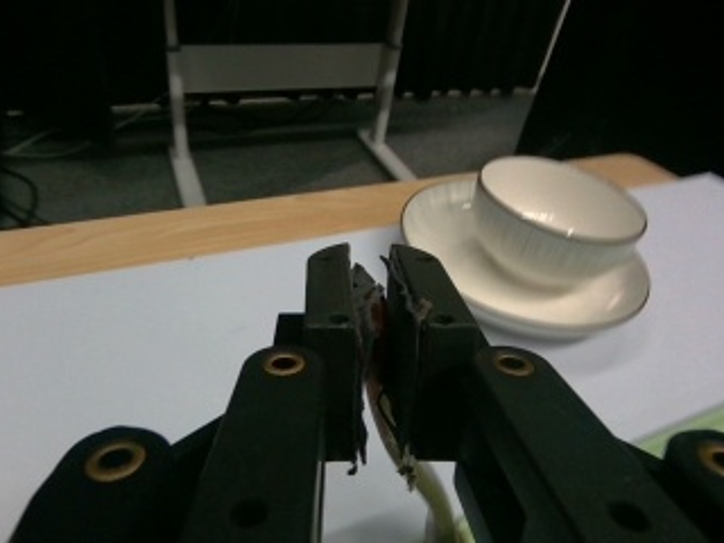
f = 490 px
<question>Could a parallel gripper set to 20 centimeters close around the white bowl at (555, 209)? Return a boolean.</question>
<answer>true</answer>
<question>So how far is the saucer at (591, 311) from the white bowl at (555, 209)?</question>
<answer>The distance is about 8.9 centimeters.</answer>
